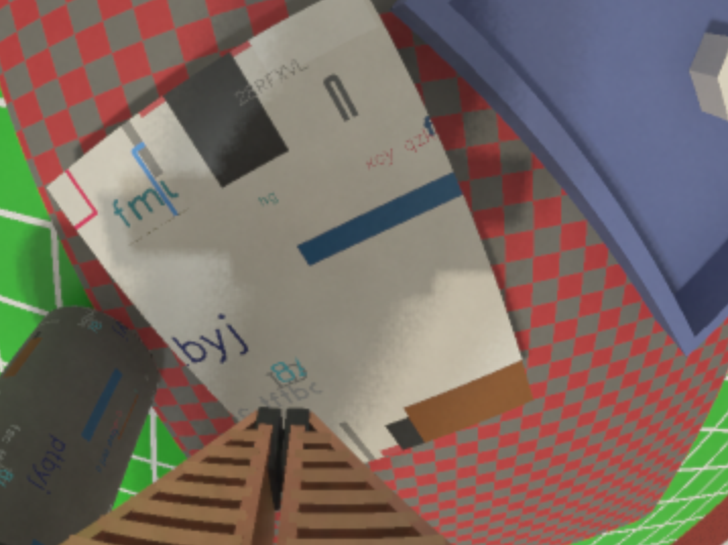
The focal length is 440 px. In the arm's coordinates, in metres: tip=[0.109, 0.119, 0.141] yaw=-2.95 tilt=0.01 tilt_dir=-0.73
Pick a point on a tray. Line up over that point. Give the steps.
Tray: pixel (635, 39)
Going straight down, the gripper lands at: (297, 319)
Error right in the image: about 0.118 m
Error up in the image: about 0.103 m
Image right, in the arm's axes = (cos(yaw), sin(yaw)) = (cos(-2.95), sin(-2.95)) = (-0.982, -0.190)
Image up, in the arm's axes = (-sin(yaw), cos(yaw)) = (0.190, -0.982)
Move = error right * image right + error up * image up = 0.118 * (-0.982, -0.190) + 0.103 * (0.190, -0.982) = (-0.096, -0.124) m
Goal = tip + move = (0.109, 0.119) + (-0.096, -0.124) = (0.013, -0.005) m
Length of the move = sqrt((-0.096)^2 + (-0.124)^2) = 0.157 m
Already lined up (within 0.02 m)? 0.157 >= 0.02, so no
